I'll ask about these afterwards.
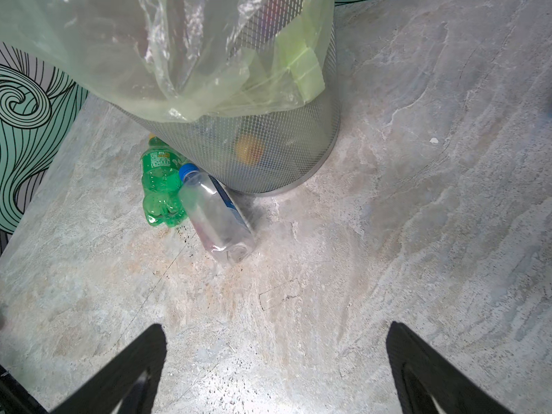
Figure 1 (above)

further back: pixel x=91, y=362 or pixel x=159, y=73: pixel x=91, y=362
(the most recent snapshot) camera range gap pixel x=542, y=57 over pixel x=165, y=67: 0.164 m
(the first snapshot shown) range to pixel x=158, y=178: 0.343 m
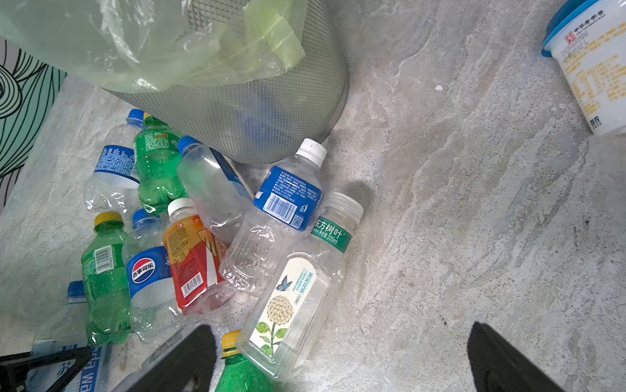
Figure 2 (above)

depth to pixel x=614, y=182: 0.215 m
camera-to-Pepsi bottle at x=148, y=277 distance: 0.325 m
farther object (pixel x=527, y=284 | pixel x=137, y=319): pixel x=137, y=319
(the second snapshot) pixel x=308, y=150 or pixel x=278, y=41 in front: pixel x=278, y=41
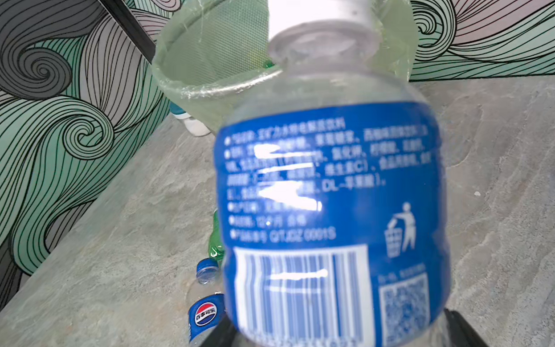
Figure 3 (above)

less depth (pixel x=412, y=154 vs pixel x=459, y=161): pixel x=412, y=154
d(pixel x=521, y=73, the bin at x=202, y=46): 0.561 m
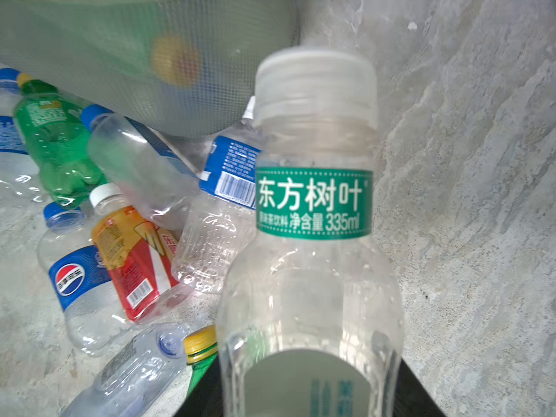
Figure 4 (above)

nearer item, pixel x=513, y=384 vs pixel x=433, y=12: pixel x=513, y=384
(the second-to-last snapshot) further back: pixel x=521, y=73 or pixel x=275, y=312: pixel x=521, y=73
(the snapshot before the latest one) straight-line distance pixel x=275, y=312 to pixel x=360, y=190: 0.031 m
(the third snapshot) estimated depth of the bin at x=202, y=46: 0.409 m
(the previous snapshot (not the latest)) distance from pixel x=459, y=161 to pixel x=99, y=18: 0.871 m
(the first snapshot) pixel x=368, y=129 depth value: 0.312 m
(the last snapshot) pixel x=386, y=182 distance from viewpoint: 0.222 m
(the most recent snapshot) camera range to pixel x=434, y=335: 0.200 m
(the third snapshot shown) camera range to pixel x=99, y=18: 0.816 m
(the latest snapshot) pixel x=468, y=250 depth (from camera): 0.197 m
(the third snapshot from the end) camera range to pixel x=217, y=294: 0.304 m
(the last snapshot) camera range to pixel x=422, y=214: 0.210 m
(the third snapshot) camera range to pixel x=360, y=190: 0.063 m
